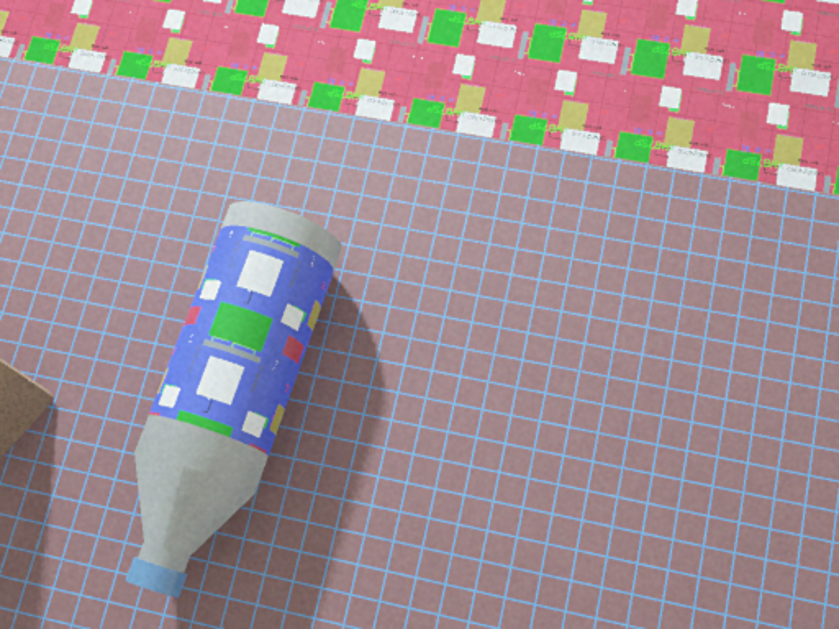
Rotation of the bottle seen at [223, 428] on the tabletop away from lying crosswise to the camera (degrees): 72
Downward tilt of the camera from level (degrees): 72
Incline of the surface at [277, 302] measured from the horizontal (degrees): 35
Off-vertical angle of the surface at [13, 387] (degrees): 17
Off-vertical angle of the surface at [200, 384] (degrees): 85
